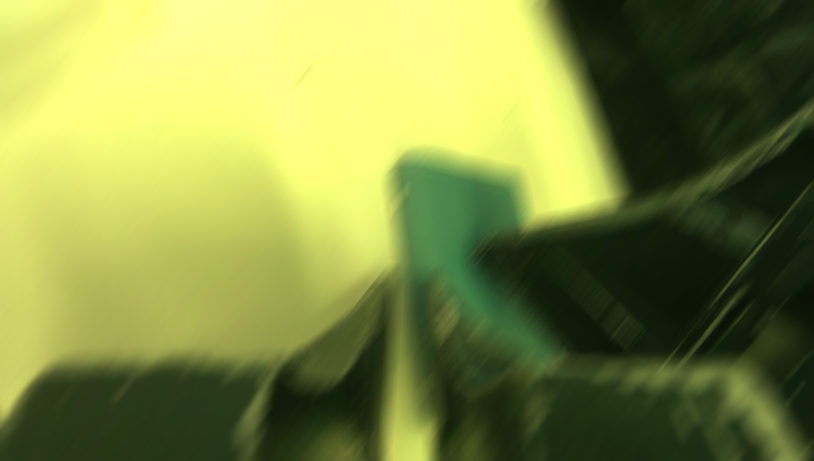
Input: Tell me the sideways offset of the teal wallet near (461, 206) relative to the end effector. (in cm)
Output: right: 2.2
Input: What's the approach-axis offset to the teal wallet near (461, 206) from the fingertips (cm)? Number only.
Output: 3.8
